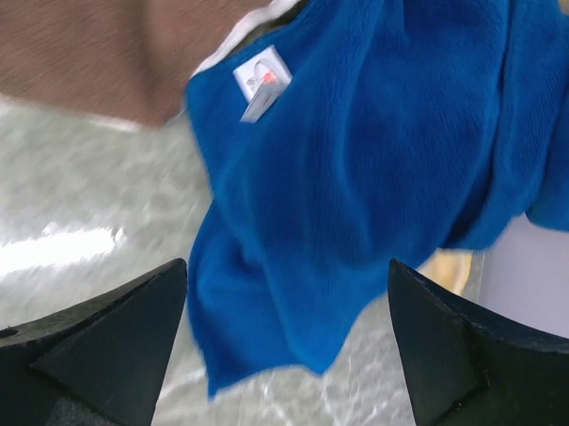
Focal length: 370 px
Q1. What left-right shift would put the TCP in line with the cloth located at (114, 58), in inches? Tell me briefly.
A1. Something like 2.7 in to the left.

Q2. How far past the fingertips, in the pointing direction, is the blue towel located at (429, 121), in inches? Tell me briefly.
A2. Around 2.0 in forward.

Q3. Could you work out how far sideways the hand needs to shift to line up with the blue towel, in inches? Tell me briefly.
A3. My estimate is 2.4 in to the right.

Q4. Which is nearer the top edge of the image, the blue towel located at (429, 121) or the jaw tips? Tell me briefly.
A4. The blue towel located at (429, 121) is nearer the top of the image than the jaw tips.

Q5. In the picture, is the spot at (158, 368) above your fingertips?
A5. No.

